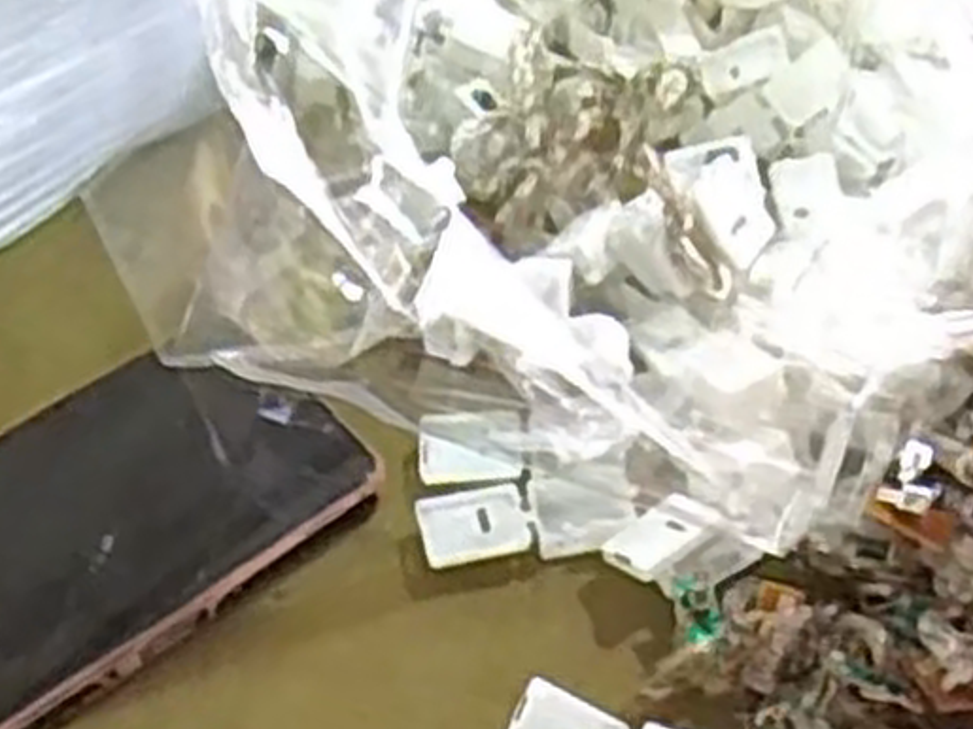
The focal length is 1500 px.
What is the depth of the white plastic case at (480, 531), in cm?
38.4
